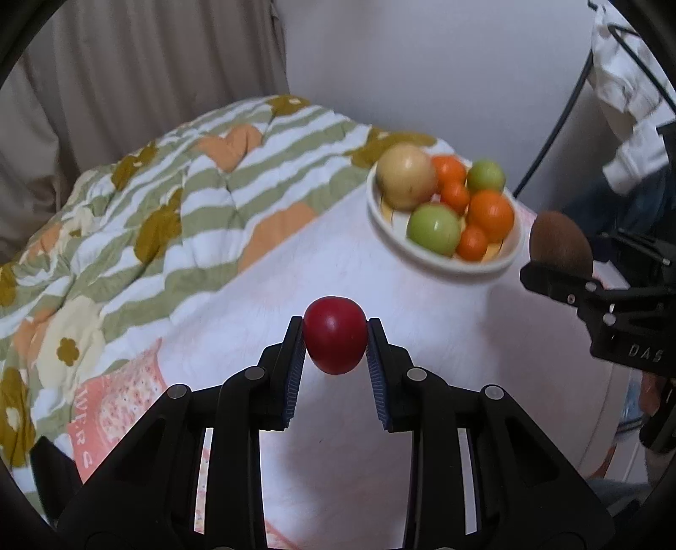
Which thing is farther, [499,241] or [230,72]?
[230,72]

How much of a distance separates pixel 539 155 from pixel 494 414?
634mm

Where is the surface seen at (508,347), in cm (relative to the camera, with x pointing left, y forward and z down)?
(-17.0, 20.5, 8.8)

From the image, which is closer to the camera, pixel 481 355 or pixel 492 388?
pixel 492 388

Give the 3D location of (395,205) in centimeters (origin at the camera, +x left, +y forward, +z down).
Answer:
(-6.7, 28.8, -6.1)

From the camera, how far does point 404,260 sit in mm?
265

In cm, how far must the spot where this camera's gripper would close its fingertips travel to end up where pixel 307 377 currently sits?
9.4

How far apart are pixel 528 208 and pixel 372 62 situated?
0.74 metres

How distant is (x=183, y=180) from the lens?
0.60 meters

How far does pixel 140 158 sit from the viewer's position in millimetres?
738

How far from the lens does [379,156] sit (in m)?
0.55

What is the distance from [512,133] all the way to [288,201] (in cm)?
67.1

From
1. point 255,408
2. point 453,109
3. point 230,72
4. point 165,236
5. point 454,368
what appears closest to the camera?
point 255,408

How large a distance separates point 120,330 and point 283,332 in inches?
16.74

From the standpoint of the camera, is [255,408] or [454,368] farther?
[454,368]

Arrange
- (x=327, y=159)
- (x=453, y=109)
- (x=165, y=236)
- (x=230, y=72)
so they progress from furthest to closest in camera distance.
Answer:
(x=230, y=72)
(x=453, y=109)
(x=327, y=159)
(x=165, y=236)

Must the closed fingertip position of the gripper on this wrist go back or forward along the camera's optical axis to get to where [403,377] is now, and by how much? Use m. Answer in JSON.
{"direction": "back", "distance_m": 0.055}

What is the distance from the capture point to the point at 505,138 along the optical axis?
603mm

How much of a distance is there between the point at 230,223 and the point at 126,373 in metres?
0.38

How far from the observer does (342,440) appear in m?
0.17

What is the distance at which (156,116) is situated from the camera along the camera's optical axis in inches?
32.93

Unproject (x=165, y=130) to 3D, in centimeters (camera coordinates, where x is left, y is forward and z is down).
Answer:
(80.2, 91.5, -59.7)

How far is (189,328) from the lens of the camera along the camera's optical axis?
0.23 meters

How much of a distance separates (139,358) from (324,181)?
0.48 metres

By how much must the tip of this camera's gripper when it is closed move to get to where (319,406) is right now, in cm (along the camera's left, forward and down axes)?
(1.3, 5.2, 8.2)

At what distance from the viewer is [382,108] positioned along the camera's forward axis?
2.819ft

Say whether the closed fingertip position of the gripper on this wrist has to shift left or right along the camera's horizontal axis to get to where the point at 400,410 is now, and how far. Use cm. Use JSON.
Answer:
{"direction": "right", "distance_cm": 1.9}
